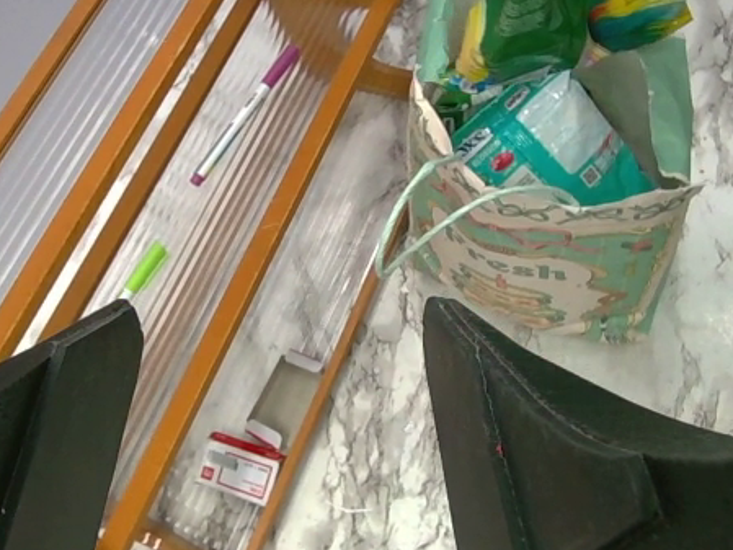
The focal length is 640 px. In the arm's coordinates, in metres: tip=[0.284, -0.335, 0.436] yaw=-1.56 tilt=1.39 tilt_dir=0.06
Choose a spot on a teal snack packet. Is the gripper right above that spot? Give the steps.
Teal snack packet: pixel (542, 134)
Where the gripper would land: (443, 502)
Gap right in the image ~ 0.105 m
Gap up in the image ~ 0.215 m
Image right, in the arm's axes = (cos(yaw), sin(yaw)) = (cos(-1.56), sin(-1.56)) = (0.011, -1.000)
Image up, in the arm's axes = (-sin(yaw), cos(yaw)) = (1.000, 0.011)
Move = gap right * image right + gap up * image up = 0.105 * (0.011, -1.000) + 0.215 * (1.000, 0.011) = (0.216, -0.103) m
New position = tip + move = (0.284, -0.335) + (0.216, -0.103) = (0.500, -0.438) m
Length of the move = sqrt(0.216**2 + (-0.103)**2) = 0.239 m
Lined up (within 0.02 m)? 0.239 >= 0.02, so no
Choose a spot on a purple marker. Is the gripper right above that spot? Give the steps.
Purple marker: pixel (289, 54)
Where the gripper would land: (443, 502)
Gap right in the image ~ -0.073 m
Gap up in the image ~ 0.326 m
Image right, in the arm's axes = (cos(yaw), sin(yaw)) = (cos(-1.56), sin(-1.56)) = (0.011, -1.000)
Image up, in the arm's axes = (-sin(yaw), cos(yaw)) = (1.000, 0.011)
Move = gap right * image right + gap up * image up = -0.073 * (0.011, -1.000) + 0.326 * (1.000, 0.011) = (0.325, 0.077) m
New position = tip + move = (0.284, -0.335) + (0.325, 0.077) = (0.609, -0.258) m
Length of the move = sqrt(0.325**2 + 0.077**2) = 0.334 m
Lined up (within 0.02 m)? 0.334 >= 0.02, so no
